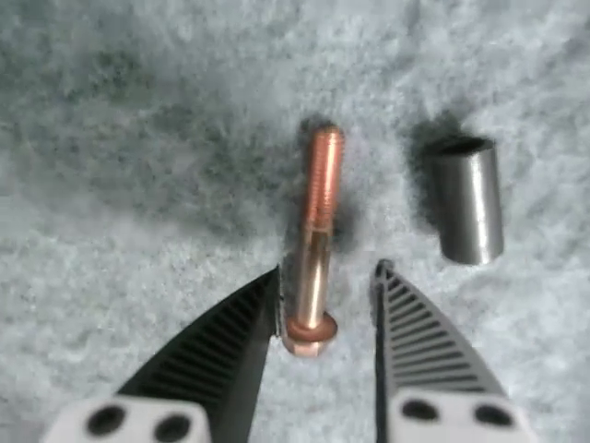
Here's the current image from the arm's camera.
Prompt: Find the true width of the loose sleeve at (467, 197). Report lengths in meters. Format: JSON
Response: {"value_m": 0.017}

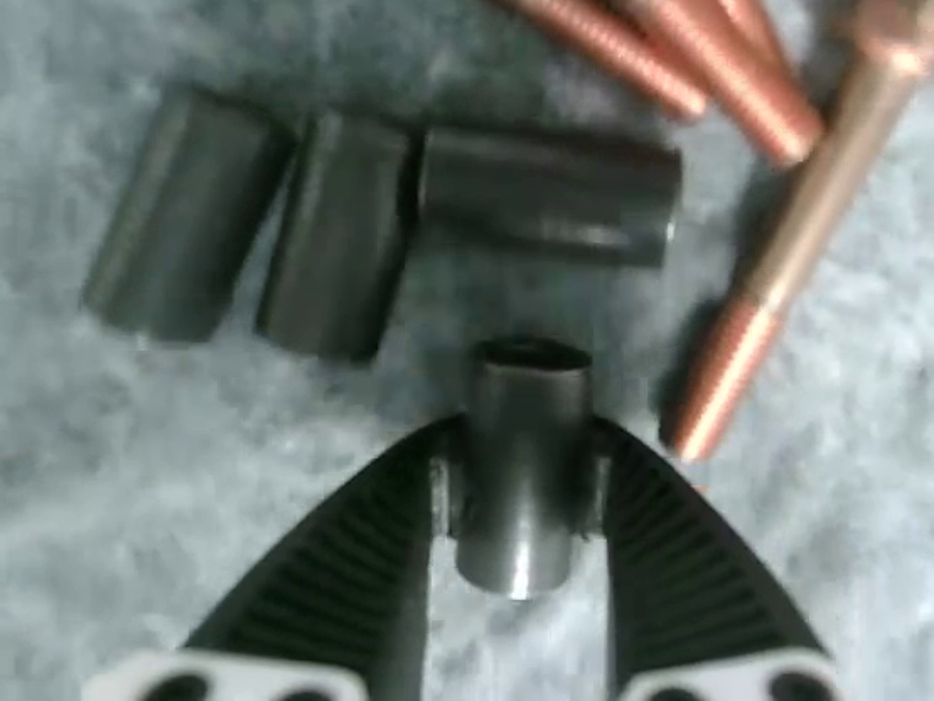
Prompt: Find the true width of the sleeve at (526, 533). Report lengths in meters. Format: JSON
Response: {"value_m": 0.018}

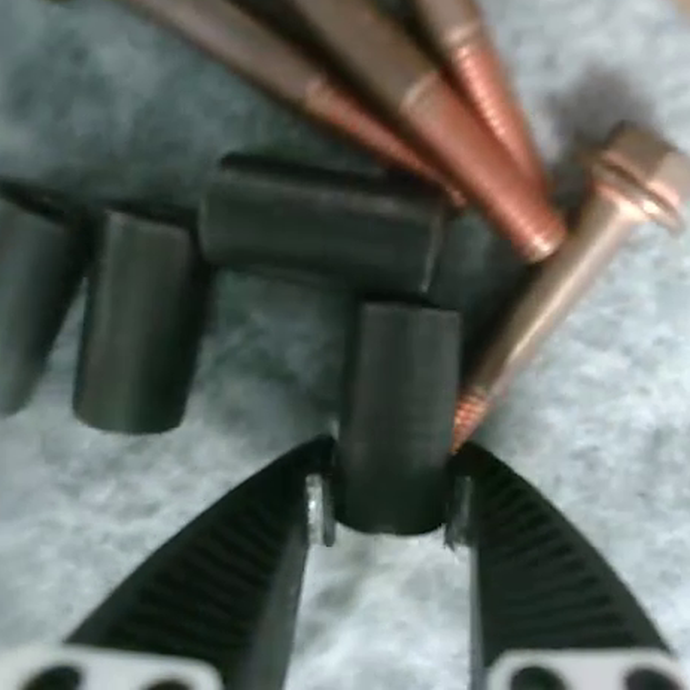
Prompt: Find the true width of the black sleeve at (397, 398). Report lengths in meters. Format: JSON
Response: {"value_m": 0.016}

